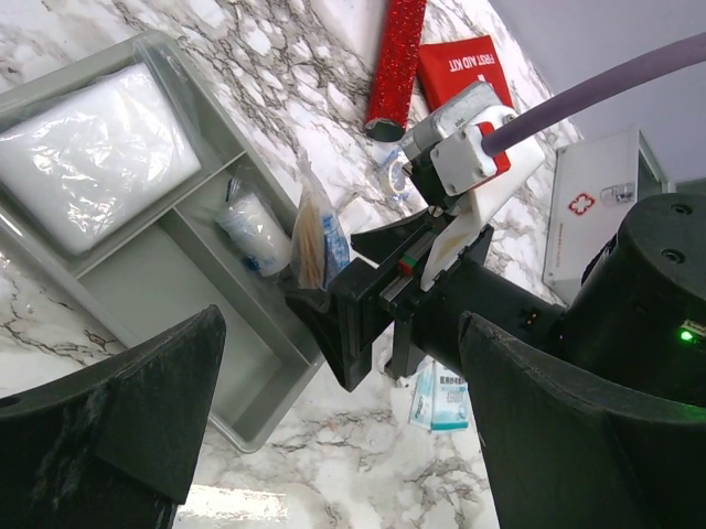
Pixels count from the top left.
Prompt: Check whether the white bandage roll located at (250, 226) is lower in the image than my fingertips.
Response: no

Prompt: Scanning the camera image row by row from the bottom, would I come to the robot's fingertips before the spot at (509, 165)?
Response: yes

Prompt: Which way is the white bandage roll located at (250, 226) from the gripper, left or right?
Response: left

